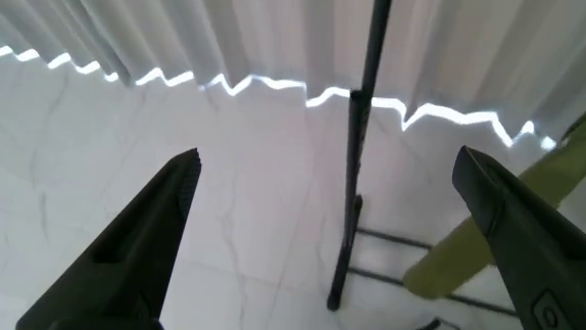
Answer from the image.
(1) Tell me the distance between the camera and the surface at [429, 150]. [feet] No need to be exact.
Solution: Looks like 4 ft.
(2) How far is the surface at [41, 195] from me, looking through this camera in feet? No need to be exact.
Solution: 5 ft or so.
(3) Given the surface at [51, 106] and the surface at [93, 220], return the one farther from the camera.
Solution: the surface at [51, 106]
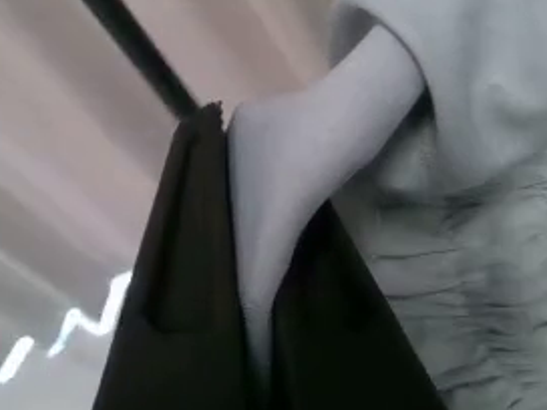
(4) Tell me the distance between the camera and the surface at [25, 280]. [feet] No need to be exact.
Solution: Looks like 5 ft.
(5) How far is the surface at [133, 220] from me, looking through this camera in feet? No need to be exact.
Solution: 5 ft or so.
